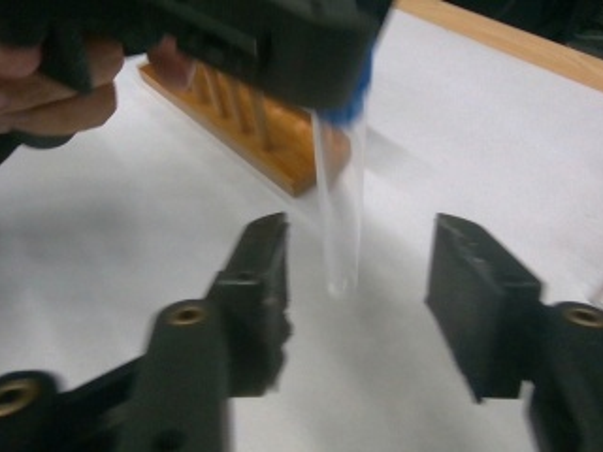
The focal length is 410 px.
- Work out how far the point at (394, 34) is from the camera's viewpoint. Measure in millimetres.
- 456 millimeters
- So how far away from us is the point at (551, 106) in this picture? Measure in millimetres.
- 352 millimeters
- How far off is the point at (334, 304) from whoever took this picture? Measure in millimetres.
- 245 millimeters
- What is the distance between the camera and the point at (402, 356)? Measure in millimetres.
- 221 millimeters
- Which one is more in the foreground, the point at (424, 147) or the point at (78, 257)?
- the point at (78, 257)
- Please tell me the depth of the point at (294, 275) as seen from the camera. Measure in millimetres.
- 260 millimeters
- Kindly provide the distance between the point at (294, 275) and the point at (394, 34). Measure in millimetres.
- 334 millimeters
